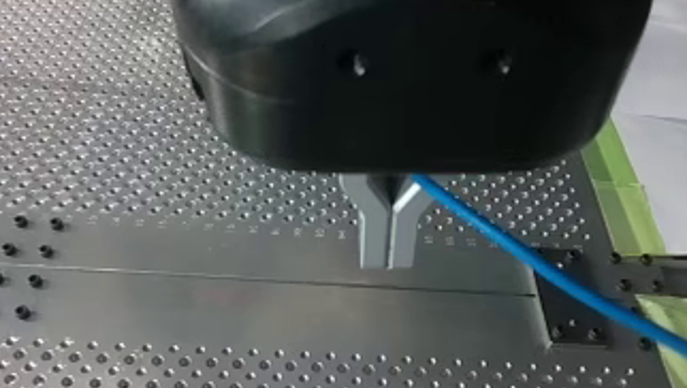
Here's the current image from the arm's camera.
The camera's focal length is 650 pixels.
Operator: Roughly how far is pixel (77, 39) from pixel (453, 269) in the actual scene (cm)? Round it.
Robot: 50 cm
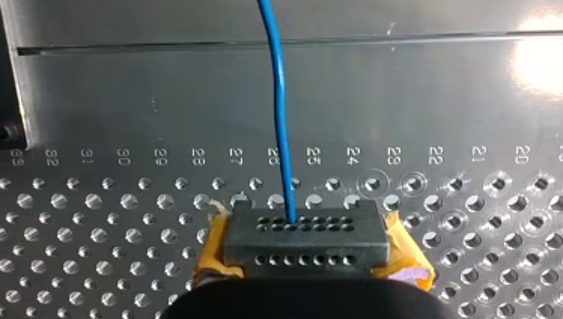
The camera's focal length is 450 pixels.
Operator: Roughly how far is pixel (557, 301) from pixel (91, 86) in the actual scene (cm)? Round it.
Robot: 26 cm
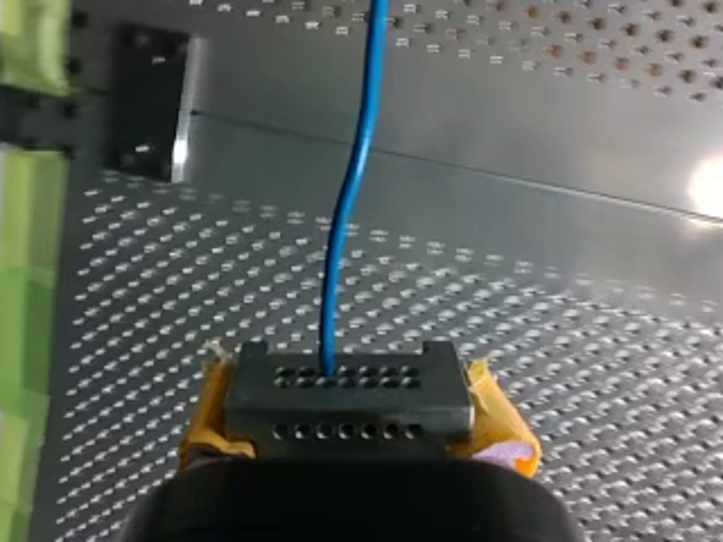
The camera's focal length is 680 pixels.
Operator: Roughly how far is pixel (543, 267) from pixel (629, 348) in the actual scene (cm)? Round it.
Robot: 8 cm
